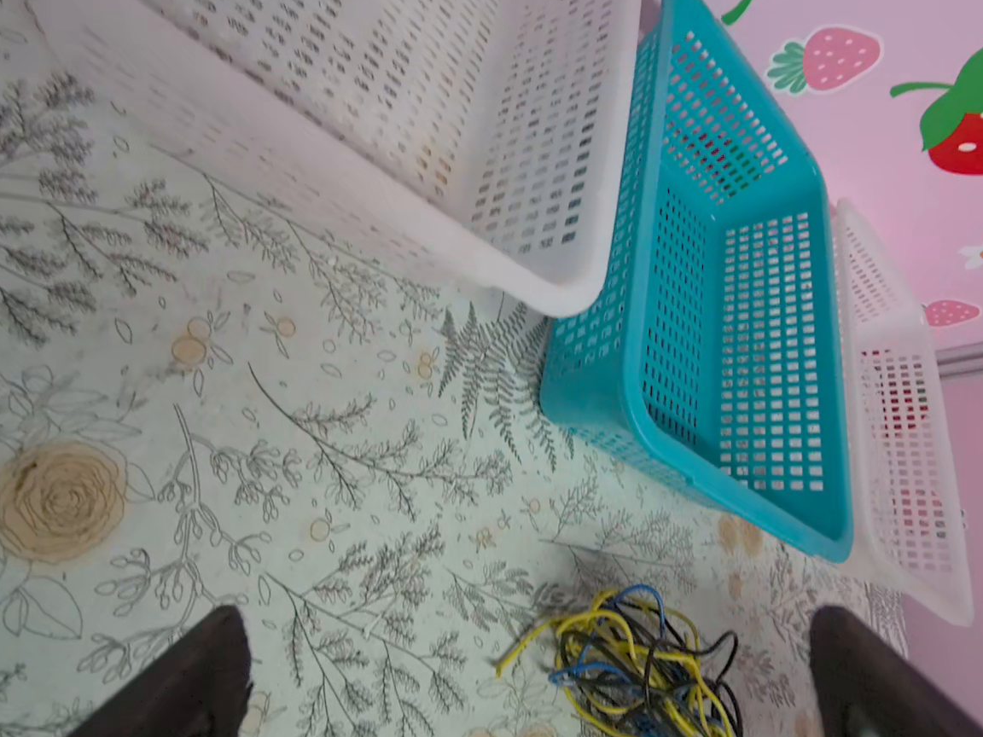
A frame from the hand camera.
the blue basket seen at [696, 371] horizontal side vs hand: Right
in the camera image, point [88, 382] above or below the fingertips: Above
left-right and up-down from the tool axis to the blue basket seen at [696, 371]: 15 cm to the right, 19 cm down
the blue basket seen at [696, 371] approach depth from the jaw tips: 37 cm
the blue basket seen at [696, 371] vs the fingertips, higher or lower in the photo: Higher
